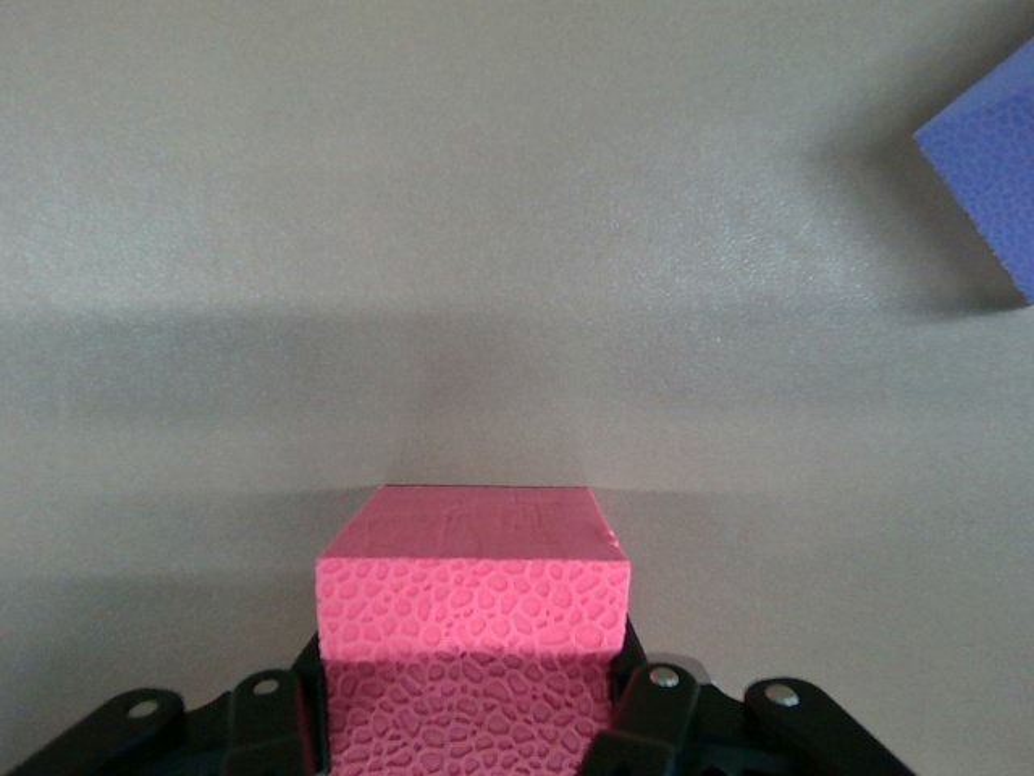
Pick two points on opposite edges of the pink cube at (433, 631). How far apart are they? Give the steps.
True span ≈ 5.7 cm
Opposite edges: (320, 631), (622, 631)
Apparent span = 622 - 320 = 302 px
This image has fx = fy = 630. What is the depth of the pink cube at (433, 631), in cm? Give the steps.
Distance = focal length × true span / apparent span = 630 × 5.7 / 302 = 11.9 cm
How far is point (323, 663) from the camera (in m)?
0.12
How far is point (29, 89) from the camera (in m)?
0.17
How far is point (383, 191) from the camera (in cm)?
17.0
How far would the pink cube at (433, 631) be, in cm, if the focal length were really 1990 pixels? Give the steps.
Distance = focal length × true span / apparent span = 1990 × 5.7 / 302 = 37.6 cm
